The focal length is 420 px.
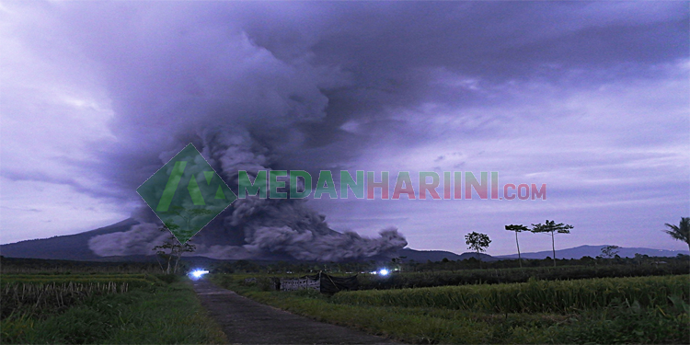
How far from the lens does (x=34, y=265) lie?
74000 millimetres

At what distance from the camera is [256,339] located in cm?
1170

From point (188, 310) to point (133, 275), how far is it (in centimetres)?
3195

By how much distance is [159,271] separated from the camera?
78.2 metres

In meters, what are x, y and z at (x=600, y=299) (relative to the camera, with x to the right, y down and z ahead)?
(8.10, 4.03, 13.28)

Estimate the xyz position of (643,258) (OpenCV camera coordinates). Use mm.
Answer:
(56848, 16468, 79750)

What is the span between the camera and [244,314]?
18.8m

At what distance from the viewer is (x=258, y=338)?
1203 cm

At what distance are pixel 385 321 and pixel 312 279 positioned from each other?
77.9 feet

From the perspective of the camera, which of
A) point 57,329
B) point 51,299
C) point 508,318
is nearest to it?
point 57,329

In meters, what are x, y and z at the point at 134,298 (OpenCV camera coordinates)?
(-10.74, 6.44, 21.41)

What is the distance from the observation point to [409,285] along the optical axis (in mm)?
34969

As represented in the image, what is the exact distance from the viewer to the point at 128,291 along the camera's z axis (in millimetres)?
28281

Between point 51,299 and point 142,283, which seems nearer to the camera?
point 51,299

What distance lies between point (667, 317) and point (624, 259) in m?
86.8

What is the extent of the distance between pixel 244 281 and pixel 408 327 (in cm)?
4636

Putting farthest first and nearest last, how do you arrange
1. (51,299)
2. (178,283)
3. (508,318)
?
(178,283) > (51,299) > (508,318)

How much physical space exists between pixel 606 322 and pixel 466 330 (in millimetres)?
3432

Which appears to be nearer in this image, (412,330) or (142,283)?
(412,330)

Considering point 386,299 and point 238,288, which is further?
point 238,288

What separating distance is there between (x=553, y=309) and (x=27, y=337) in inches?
593

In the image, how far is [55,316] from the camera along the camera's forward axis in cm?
1212

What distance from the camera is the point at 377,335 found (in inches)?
461
